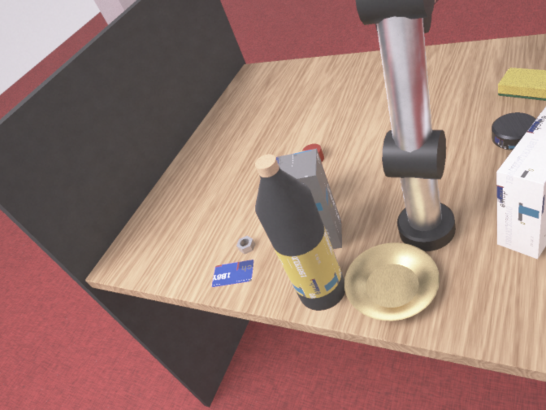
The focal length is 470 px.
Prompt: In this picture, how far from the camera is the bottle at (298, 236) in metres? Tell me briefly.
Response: Roughly 0.685 m.

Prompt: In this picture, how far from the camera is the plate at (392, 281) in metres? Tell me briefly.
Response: Roughly 0.805 m.

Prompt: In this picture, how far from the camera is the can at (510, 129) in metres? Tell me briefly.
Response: Roughly 0.921 m.

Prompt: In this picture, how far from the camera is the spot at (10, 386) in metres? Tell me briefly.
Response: Roughly 1.891 m.

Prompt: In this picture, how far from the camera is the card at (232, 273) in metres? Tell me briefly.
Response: Roughly 0.944 m.

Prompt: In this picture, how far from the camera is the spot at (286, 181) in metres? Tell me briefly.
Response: Roughly 0.655 m.

